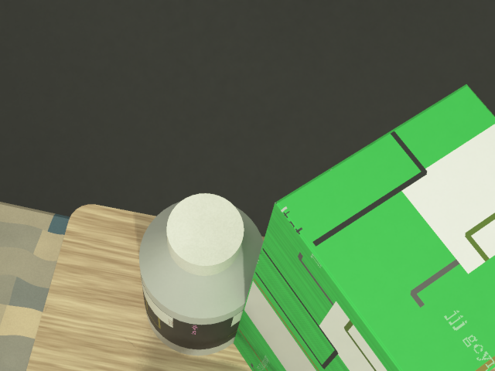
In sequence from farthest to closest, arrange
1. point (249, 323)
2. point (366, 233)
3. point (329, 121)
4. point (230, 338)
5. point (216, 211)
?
point (329, 121) > point (230, 338) > point (249, 323) > point (216, 211) > point (366, 233)

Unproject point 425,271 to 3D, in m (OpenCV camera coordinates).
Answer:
(0.050, 0.024, 0.230)

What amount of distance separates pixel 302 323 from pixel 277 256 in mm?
30

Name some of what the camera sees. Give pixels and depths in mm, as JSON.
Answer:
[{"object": "bottle", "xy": [198, 273], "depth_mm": 319}]

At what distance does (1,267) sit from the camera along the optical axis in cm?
41.6

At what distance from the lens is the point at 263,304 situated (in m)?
0.312

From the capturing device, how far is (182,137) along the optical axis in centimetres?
119.7

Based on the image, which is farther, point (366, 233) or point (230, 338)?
point (230, 338)

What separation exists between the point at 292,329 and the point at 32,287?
0.174 m

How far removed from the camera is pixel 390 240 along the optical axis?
0.763 feet

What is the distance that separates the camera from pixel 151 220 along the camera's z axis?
0.432m

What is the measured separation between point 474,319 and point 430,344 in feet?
0.049

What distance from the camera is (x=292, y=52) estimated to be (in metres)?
1.270

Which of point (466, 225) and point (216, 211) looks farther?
point (216, 211)

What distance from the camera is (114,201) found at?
45.22 inches

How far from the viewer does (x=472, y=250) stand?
23.3 centimetres

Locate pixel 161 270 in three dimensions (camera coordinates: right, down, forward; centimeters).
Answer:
(-3.5, 3.5, 33.1)

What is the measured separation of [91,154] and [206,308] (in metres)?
0.872
